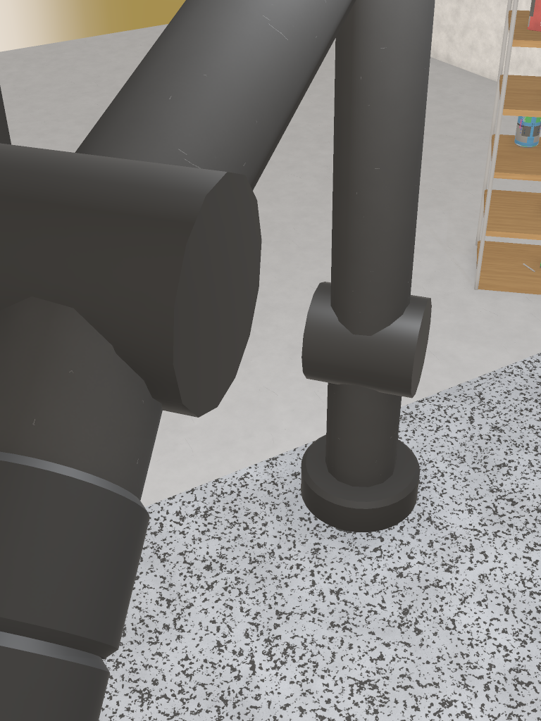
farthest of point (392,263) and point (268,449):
point (268,449)
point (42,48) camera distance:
455.9cm
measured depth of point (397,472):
76.1cm
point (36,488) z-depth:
23.3cm
